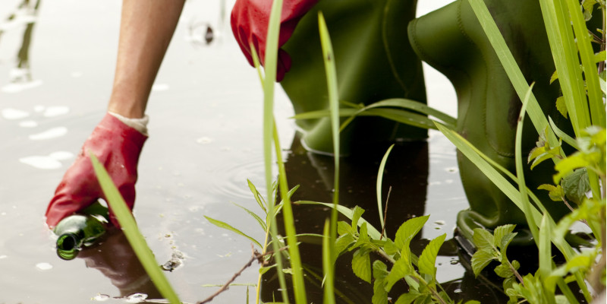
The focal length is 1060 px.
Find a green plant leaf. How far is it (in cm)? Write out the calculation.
Position in the image: (231, 229)
Edges: (204, 216), (262, 246)
Size in the image = √((262 − 204)² + (246 − 216)²) = 65 px
Actual size ≈ 6.4 cm
Depth = focal length × actual size ÷ size in the image = 1060 × 6.4 ÷ 65 = 104.4 cm
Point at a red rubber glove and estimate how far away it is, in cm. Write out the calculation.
Position in the image: (84, 178)
Edges: (49, 226), (134, 129)
Size in the image = √((134 − 49)² + (226 − 129)²) = 129 px
Actual size ≈ 16.4 cm
Depth = focal length × actual size ÷ size in the image = 1060 × 16.4 ÷ 129 = 134.8 cm
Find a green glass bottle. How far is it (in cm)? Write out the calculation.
Position in the image: (80, 230)
Edges: (57, 251), (106, 207)
Size in the image = √((106 − 57)² + (251 − 207)²) = 66 px
Actual size ≈ 8.2 cm
Depth = focal length × actual size ÷ size in the image = 1060 × 8.2 ÷ 66 = 131.7 cm
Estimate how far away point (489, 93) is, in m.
1.22
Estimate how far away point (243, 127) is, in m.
1.66
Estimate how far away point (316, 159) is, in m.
1.54
